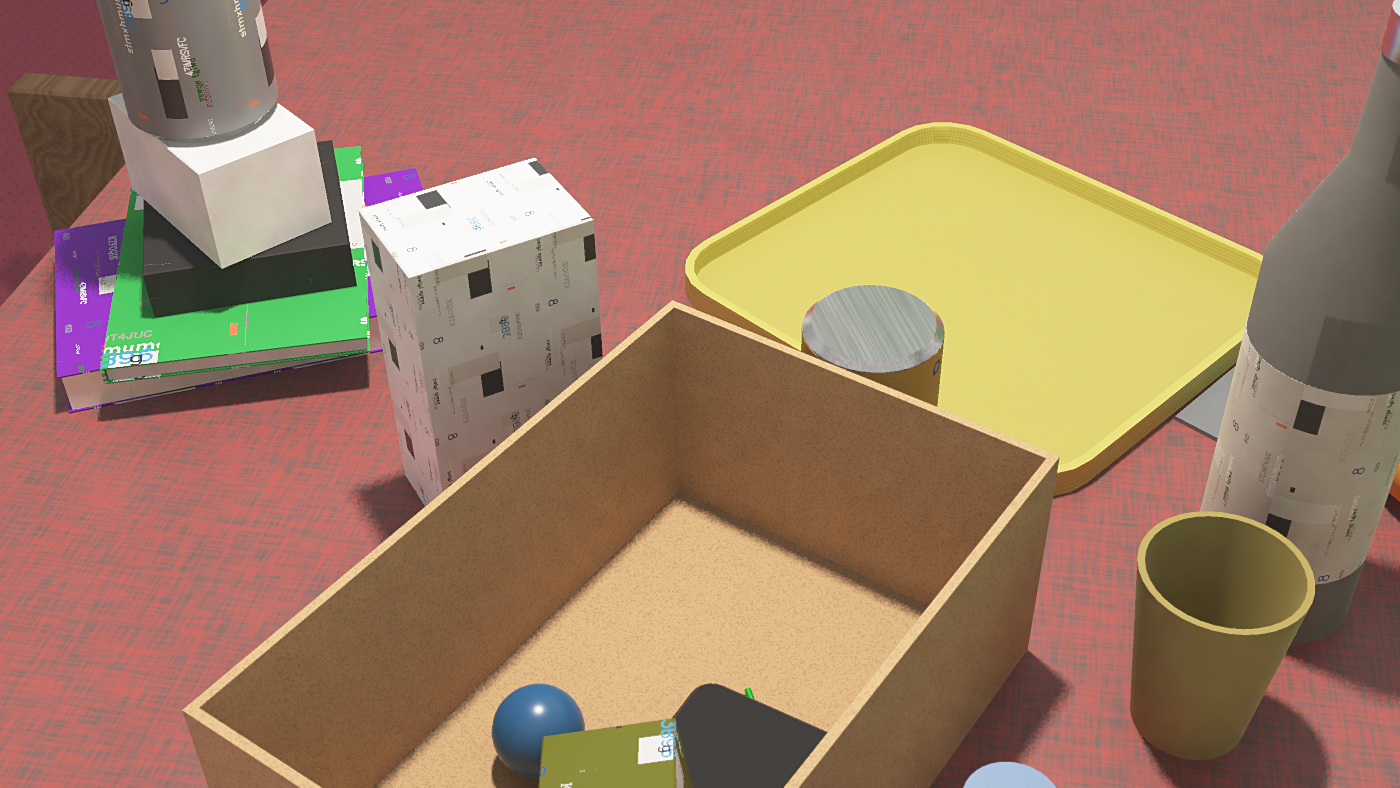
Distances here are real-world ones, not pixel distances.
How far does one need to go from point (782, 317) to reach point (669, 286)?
3.02 inches

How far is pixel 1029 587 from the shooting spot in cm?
71.3

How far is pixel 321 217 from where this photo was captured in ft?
2.998

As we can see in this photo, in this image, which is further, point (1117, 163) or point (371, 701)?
point (1117, 163)

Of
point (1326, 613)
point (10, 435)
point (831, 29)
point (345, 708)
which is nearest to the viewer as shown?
point (345, 708)

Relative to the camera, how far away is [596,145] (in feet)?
3.650

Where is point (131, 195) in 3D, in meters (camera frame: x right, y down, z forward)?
(-0.353, -0.123, 1.004)

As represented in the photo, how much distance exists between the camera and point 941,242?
1009 millimetres

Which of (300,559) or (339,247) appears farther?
(339,247)

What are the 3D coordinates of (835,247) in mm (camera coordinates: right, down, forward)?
(84, -91, 1006)

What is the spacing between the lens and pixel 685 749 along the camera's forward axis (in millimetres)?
693

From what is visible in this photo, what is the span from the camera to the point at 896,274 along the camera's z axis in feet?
3.224

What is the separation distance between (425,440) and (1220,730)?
15.18 inches

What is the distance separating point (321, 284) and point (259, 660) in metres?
0.361

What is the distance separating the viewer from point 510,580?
2.387ft

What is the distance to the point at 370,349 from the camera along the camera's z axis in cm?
93.5

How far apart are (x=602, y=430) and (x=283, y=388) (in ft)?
0.824
